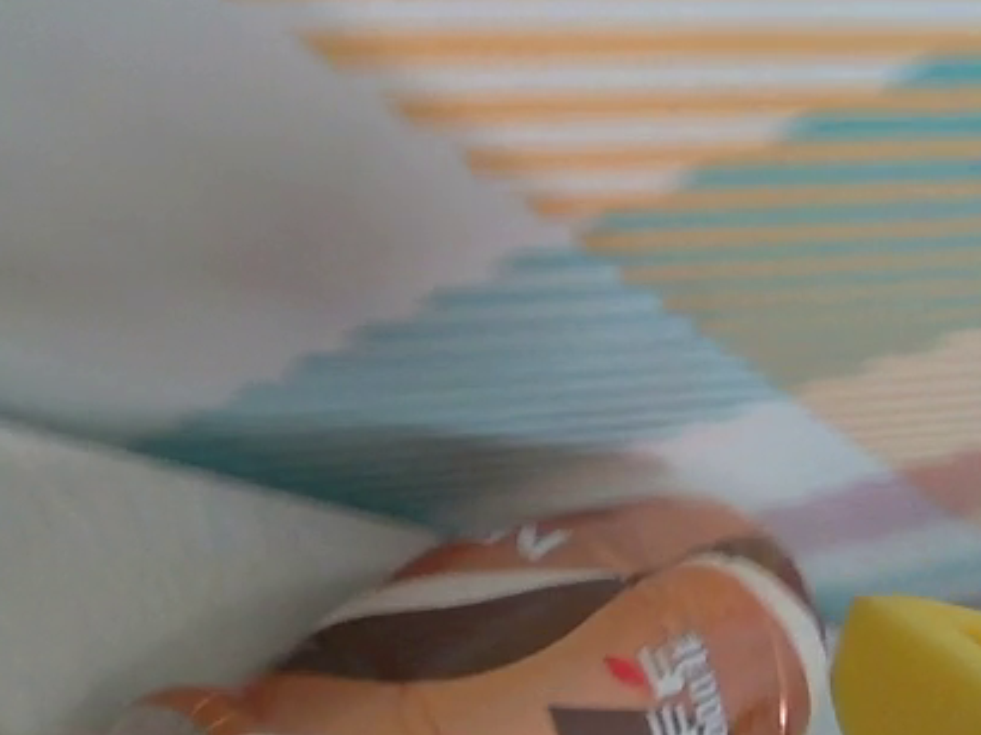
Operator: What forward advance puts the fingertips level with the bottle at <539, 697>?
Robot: 2.2 cm
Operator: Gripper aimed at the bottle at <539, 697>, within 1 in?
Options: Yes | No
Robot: No
